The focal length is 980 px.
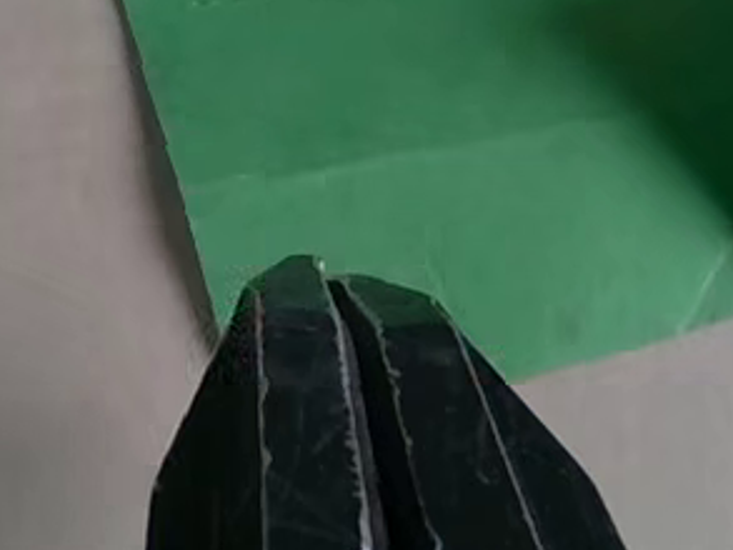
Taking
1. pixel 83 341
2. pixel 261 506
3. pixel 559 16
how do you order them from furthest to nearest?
pixel 559 16
pixel 83 341
pixel 261 506

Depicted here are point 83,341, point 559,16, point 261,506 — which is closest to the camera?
point 261,506

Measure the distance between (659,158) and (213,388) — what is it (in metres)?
0.103

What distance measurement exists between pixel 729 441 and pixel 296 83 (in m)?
0.080

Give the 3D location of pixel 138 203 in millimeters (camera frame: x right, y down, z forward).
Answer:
(-33, -10, 139)

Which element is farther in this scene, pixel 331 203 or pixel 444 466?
pixel 331 203

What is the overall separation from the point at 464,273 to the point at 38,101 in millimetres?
68

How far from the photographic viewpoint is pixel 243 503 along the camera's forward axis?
6.3cm

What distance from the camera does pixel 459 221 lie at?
14.7 centimetres

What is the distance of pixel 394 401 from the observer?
7.1 cm

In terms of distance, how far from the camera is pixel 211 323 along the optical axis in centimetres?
13.5

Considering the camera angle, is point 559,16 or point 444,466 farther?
point 559,16

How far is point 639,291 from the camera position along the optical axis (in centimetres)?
14.6

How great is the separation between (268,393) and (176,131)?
86mm

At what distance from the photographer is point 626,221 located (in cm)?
15.0

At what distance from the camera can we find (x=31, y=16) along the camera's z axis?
14.6 centimetres

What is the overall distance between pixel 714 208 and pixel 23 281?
103 mm

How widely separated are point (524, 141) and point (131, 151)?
0.060 metres

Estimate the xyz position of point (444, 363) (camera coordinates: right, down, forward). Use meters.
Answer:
(0.006, 0.007, 0.076)

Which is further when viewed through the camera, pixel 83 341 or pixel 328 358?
pixel 83 341

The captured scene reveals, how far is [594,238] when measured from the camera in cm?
14.8

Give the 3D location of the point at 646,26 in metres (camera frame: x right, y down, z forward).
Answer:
(0.046, -0.041, 0.164)

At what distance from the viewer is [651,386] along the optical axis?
140 mm
